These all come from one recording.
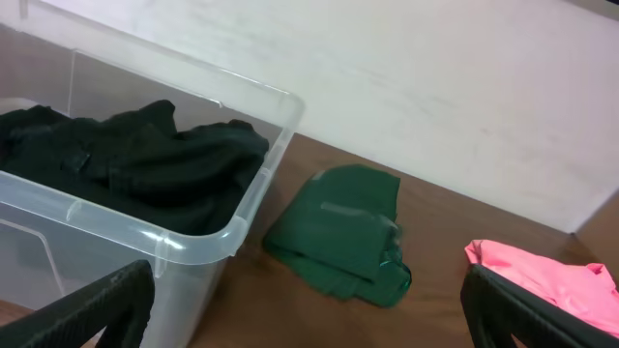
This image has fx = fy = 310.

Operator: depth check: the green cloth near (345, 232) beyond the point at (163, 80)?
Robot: nope
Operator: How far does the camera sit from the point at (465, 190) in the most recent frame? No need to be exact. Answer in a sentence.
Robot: The distance from the camera to the point at (465, 190) in the most recent frame is 64cm.
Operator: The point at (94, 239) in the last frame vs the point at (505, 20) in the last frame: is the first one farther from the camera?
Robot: nope
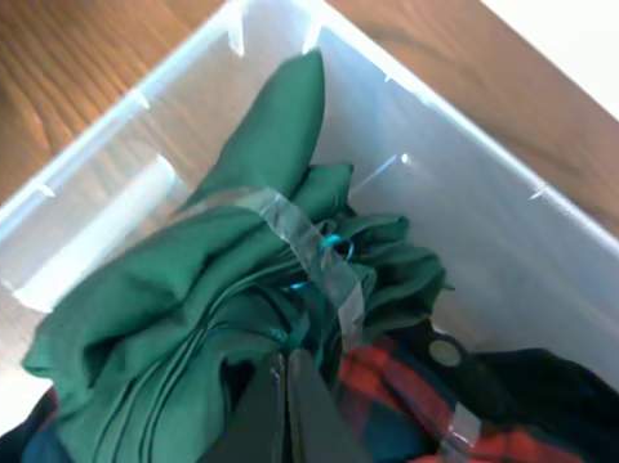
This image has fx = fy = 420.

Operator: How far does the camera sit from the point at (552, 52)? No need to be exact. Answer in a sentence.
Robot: Judging by eye, the point at (552, 52) is 36cm from the camera.
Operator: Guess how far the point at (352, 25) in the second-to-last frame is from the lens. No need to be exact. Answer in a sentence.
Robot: The image puts the point at (352, 25) in the second-to-last frame at a depth of 53cm.
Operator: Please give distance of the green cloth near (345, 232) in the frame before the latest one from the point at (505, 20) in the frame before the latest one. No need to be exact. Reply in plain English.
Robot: Straight-line distance, the green cloth near (345, 232) in the frame before the latest one to the point at (505, 20) in the frame before the latest one: 45cm.
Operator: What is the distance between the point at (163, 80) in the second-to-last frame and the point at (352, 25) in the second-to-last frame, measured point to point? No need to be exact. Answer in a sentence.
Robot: From the point at (163, 80) in the second-to-last frame to the point at (352, 25) in the second-to-last frame it is 32cm.
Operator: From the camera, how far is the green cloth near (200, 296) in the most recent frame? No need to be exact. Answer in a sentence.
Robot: From the lens, the green cloth near (200, 296) in the most recent frame is about 12cm away.
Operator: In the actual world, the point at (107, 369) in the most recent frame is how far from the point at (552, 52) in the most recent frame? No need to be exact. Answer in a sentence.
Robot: distance from the point at (107, 369) in the most recent frame to the point at (552, 52) in the most recent frame is roughly 41cm
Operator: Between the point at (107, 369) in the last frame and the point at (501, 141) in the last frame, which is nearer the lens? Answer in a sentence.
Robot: For the point at (501, 141) in the last frame versus the point at (107, 369) in the last frame, closer to the camera is the point at (107, 369) in the last frame.
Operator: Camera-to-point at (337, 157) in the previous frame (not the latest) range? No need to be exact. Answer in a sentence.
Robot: The range from the camera to the point at (337, 157) in the previous frame (not the latest) is 59cm.
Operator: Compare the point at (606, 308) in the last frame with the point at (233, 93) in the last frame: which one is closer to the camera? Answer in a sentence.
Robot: When the point at (606, 308) in the last frame and the point at (233, 93) in the last frame are compared by distance to the camera, the closer is the point at (606, 308) in the last frame.
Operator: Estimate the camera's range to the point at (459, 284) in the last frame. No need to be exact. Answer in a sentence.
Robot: Judging by eye, the point at (459, 284) in the last frame is 27cm from the camera.
